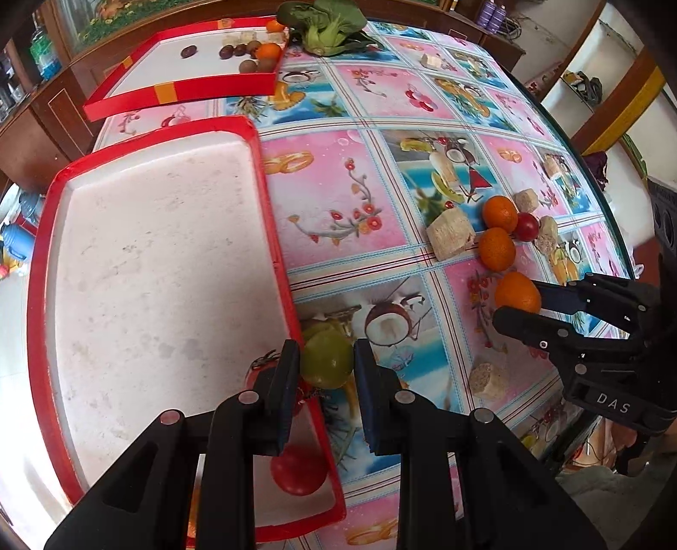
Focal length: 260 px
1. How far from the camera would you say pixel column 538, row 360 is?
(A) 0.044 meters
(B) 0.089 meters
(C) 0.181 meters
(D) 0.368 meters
(C)
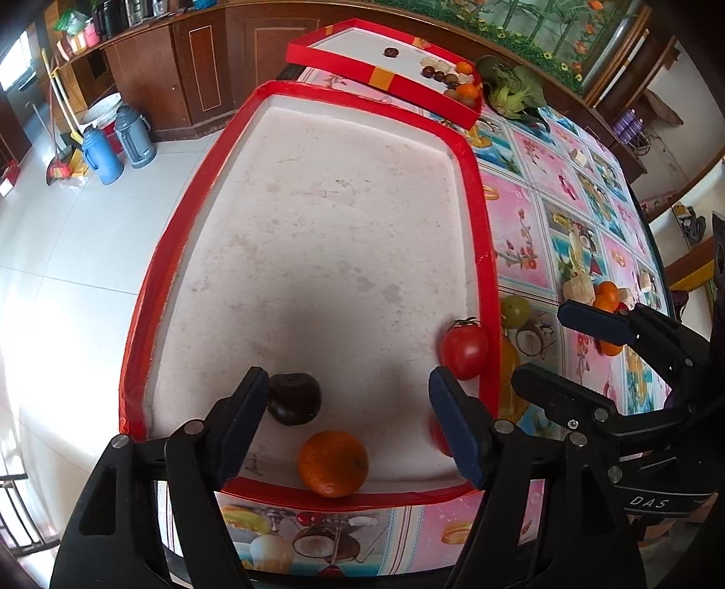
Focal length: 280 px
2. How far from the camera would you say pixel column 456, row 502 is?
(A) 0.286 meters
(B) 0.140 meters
(B)
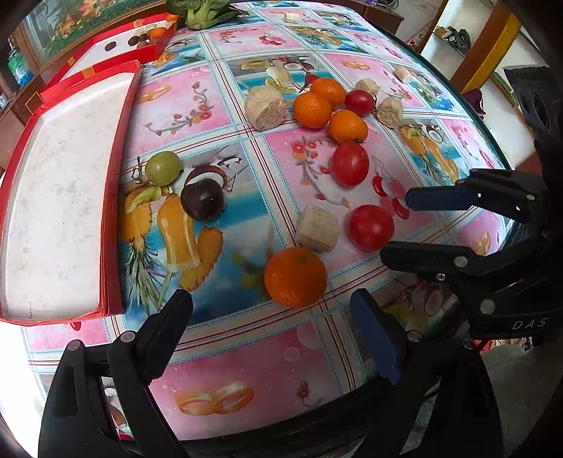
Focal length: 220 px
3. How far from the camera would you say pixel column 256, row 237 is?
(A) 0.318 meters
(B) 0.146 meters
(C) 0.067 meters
(B)
